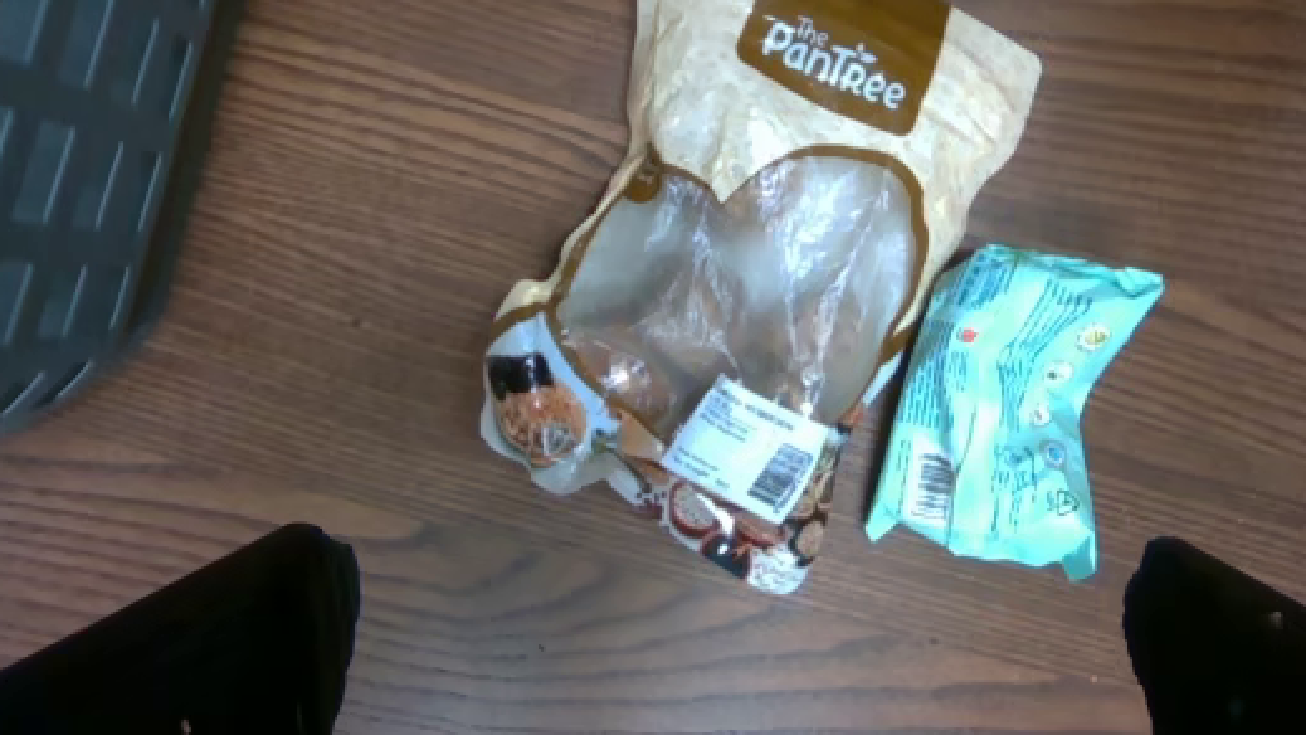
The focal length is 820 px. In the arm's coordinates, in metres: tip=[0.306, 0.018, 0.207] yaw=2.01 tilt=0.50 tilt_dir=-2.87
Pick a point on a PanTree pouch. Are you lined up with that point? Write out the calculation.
PanTree pouch: pixel (690, 356)
Where the gripper would land: (679, 404)
Offset right in the image ≈ 0.003 m
Offset up in the image ≈ 0.016 m
Image right, in the arm's axes = (cos(yaw), sin(yaw)) = (cos(2.01), sin(2.01)) = (-0.425, 0.905)
Image up, in the arm's axes = (-sin(yaw), cos(yaw)) = (-0.905, -0.425)
Move = offset right × image right + offset up × image up = 0.003 × (-0.425, 0.905) + 0.016 × (-0.905, -0.425) = (-0.016, -0.004) m
New position = tip + move = (0.306, 0.018) + (-0.016, -0.004) = (0.290, 0.014) m
Distance to move = √((-0.016)² + (-0.004)²) = 0.016 m
Lined up (within 0.02 m)? 0.016 < 0.02, so yes
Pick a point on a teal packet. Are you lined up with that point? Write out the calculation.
Teal packet: pixel (1038, 315)
Where the gripper would land: (679, 404)
Offset right in the image ≈ 0.125 m
Offset up in the image ≈ 0.031 m
Image right, in the arm's axes = (cos(yaw), sin(yaw)) = (cos(2.01), sin(2.01)) = (-0.425, 0.905)
Image up, in the arm's axes = (-sin(yaw), cos(yaw)) = (-0.905, -0.425)
Move = offset right × image right + offset up × image up = 0.125 × (-0.425, 0.905) + 0.031 × (-0.905, -0.425) = (-0.081, 0.100) m
New position = tip + move = (0.306, 0.018) + (-0.081, 0.100) = (0.225, 0.118) m
Distance to move = √((-0.081)² + 0.100²) = 0.129 m
Lined up (within 0.02 m)? 0.129 ≥ 0.02, so no
